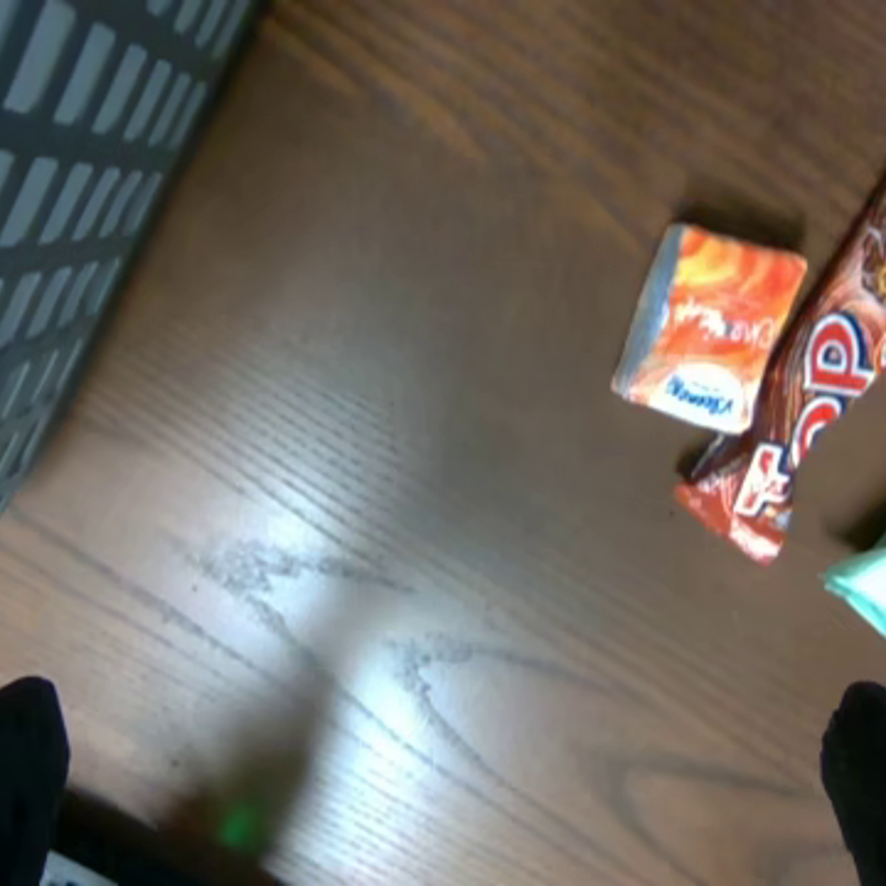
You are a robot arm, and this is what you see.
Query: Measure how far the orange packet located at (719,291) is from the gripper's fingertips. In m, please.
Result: ~0.257 m
